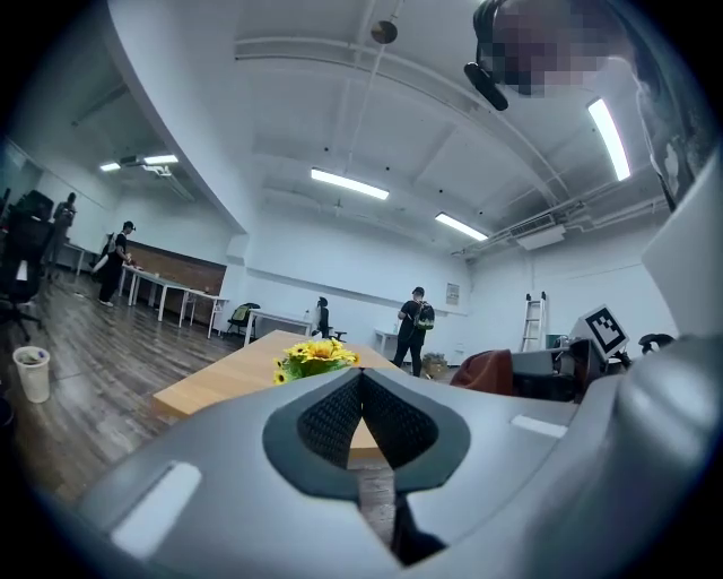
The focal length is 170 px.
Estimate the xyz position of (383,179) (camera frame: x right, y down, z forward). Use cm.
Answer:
(38.1, -180.6, 259.3)

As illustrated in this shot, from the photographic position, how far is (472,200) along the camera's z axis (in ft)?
8.820

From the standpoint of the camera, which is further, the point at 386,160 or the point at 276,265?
the point at 276,265

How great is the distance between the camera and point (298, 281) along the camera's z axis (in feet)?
11.126

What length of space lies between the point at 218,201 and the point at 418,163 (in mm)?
3082

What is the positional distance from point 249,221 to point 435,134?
3.457m

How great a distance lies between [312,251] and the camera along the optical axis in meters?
3.443

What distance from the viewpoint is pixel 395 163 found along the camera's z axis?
2.388 m

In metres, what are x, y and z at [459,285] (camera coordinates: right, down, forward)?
(2.657, -0.010, 4.235)

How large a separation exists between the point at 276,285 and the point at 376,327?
231.8 centimetres

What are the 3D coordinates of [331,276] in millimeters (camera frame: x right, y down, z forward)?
(-613, -197, 3503)

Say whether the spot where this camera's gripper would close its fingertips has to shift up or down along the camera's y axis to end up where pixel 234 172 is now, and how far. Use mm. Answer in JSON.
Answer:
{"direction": "up", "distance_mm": 1752}

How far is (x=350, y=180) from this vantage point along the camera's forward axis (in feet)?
7.169

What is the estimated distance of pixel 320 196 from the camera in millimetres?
3178

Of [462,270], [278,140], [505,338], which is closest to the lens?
[278,140]

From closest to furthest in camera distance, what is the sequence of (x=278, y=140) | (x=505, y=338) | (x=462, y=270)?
1. (x=278, y=140)
2. (x=505, y=338)
3. (x=462, y=270)

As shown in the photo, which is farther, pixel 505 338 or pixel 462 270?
pixel 462 270

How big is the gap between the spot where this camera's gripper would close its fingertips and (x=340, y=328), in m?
3.532

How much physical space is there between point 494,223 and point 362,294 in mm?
3374

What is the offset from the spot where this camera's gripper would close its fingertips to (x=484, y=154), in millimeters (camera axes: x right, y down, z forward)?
(1753, -1940, 1642)

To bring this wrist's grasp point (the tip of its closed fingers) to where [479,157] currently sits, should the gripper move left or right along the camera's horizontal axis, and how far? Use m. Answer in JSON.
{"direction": "right", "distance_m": 1.725}

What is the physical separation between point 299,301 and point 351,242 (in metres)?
1.671

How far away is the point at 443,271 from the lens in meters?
4.143

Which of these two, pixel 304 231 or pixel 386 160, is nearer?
pixel 386 160

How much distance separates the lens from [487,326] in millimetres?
3510

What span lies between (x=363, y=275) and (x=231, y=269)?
276.5 cm

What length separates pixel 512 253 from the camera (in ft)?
10.589
